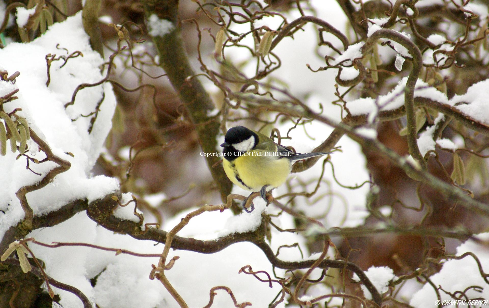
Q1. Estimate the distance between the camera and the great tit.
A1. 58.0 cm

